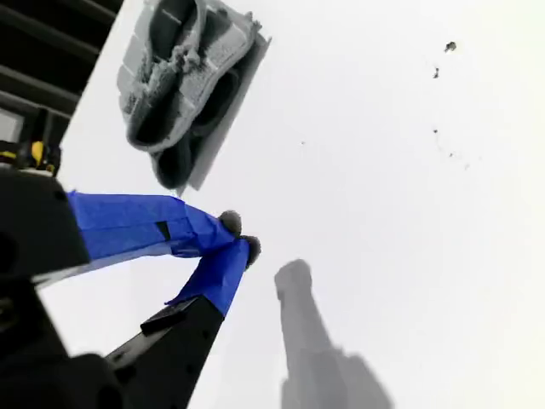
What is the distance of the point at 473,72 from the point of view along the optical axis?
0.375 feet

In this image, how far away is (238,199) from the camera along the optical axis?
0.637 ft

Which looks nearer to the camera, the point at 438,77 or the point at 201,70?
the point at 438,77

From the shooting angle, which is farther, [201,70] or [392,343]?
[201,70]

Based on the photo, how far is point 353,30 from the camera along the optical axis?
0.522 ft

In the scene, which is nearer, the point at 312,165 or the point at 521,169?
the point at 521,169

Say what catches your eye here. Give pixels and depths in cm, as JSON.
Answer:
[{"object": "towel", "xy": [184, 77], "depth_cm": 21.9}]

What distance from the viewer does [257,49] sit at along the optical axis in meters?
0.217

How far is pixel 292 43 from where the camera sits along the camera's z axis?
19.3 cm

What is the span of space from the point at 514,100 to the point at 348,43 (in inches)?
2.98

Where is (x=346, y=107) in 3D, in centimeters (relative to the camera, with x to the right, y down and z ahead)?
(2.8, -3.8, 15.2)

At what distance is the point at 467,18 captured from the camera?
12.0 cm

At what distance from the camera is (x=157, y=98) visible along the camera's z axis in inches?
8.76

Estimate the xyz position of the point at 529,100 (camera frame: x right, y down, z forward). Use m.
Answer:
(0.066, -0.027, 0.101)

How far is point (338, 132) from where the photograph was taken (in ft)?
0.498

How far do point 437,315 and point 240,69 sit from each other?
0.574 feet

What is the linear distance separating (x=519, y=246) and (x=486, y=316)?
0.062 feet

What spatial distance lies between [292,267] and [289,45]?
0.113m
